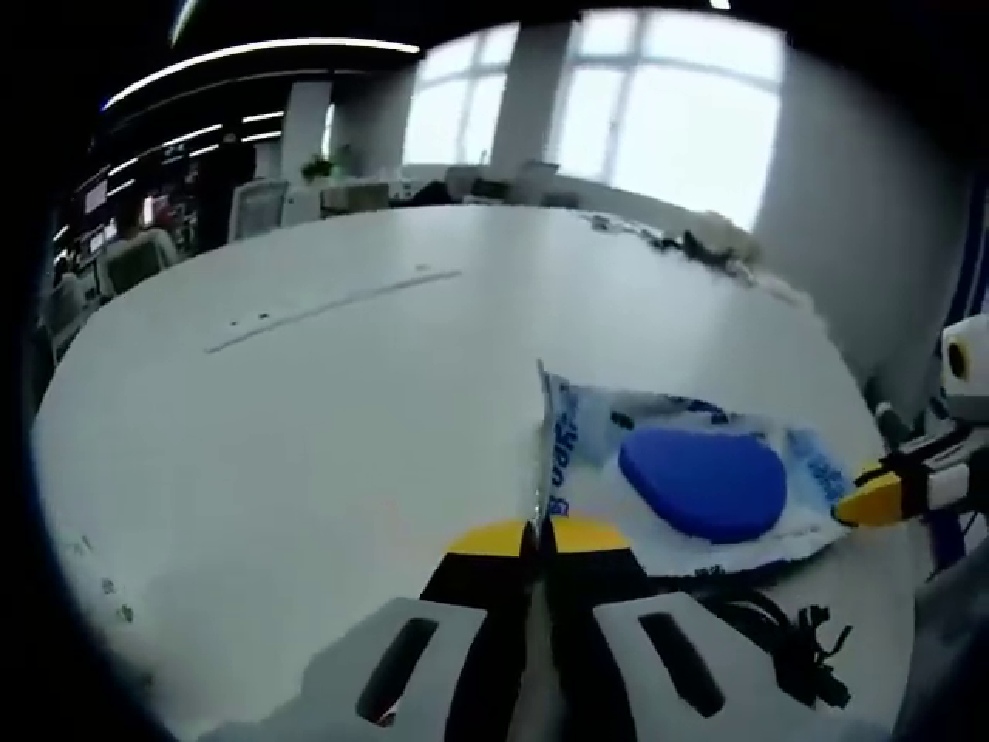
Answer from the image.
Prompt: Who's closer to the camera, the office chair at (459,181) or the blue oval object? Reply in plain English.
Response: Between the office chair at (459,181) and the blue oval object, the one more in the foreground is the blue oval object.

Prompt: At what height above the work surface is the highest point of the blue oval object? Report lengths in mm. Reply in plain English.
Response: Measured up from the work surface, the highest point of the blue oval object is at 17 mm.

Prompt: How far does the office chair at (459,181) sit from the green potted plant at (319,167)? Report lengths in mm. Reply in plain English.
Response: The green potted plant at (319,167) and the office chair at (459,181) are 1505 mm apart.

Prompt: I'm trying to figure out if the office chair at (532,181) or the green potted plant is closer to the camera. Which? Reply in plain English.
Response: Depth-wise, of the office chair at (532,181) and the green potted plant, the nearer is the office chair.

